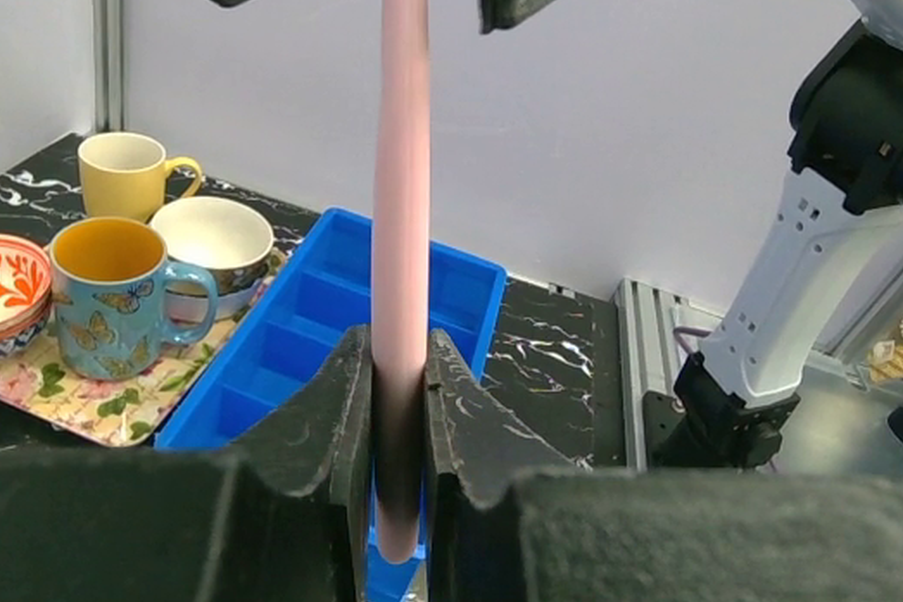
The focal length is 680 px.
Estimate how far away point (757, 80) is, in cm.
73.4
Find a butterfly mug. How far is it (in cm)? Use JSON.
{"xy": [97, 318], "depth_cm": 51.7}
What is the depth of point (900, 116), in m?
0.376
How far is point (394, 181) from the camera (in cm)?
10.9
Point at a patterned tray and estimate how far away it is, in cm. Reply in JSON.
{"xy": [113, 413], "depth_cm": 54.6}
